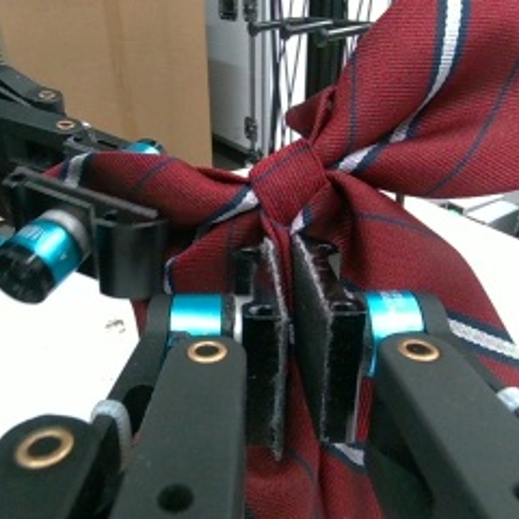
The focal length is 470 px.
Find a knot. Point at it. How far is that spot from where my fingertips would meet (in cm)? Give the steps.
Where the fingertips would meet: at (271, 285), depth ≈ 11.2 cm
Knot: at (288, 178), depth ≈ 10.4 cm
Ahead = object depth − fingertip depth = 10.4 − 11.2 = -0.8 cm
Right of the fingertips ≈ 0.3 cm
Down from the fingertips ≈ -2.4 cm
Total distance = √(ahead² + right² + down²) = √((-0.8)² + 0.3² + (-2.4)²) = 2.5 cm
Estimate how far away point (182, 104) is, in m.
1.88
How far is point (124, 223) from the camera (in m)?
0.11
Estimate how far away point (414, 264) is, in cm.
11.1
